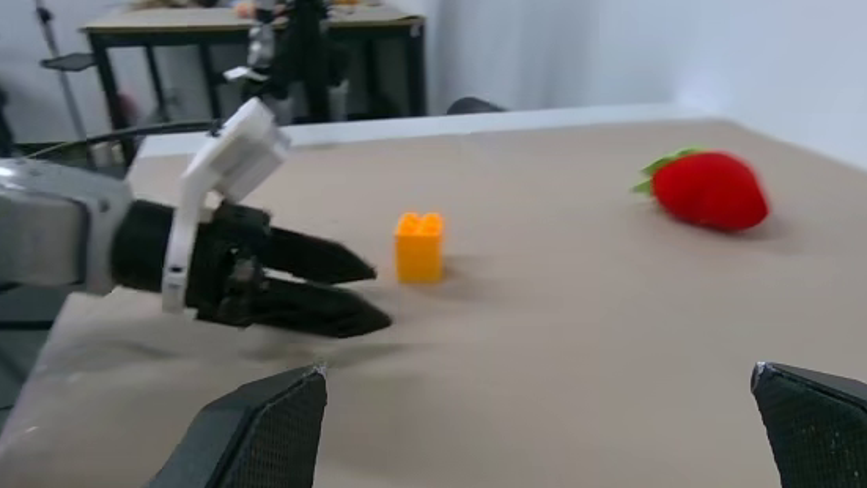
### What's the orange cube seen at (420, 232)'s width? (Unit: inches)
1 inch

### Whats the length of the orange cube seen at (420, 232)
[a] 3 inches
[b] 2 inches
b

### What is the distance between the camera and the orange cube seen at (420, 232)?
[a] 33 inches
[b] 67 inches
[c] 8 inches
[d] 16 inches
d

